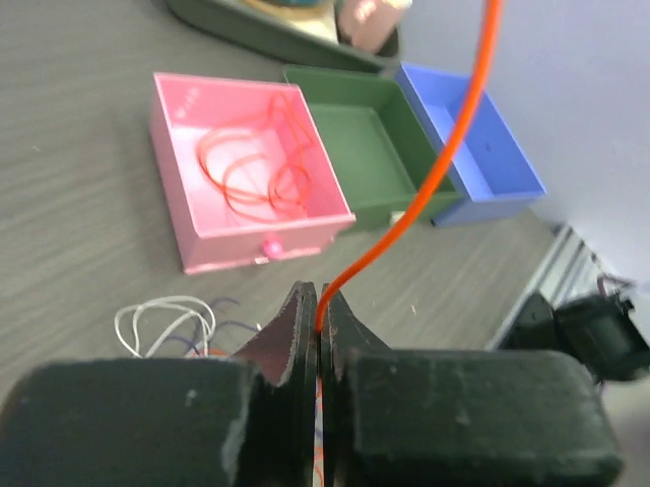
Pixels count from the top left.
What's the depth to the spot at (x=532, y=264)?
0.601 meters.
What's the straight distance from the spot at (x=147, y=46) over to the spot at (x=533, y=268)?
0.600 meters.
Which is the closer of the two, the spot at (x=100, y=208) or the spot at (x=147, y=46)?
The spot at (x=100, y=208).
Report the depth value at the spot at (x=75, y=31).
0.421 meters.
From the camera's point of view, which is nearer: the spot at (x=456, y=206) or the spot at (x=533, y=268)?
The spot at (x=456, y=206).
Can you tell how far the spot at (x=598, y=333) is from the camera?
0.387 meters.
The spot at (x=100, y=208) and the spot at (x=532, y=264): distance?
0.575 meters.
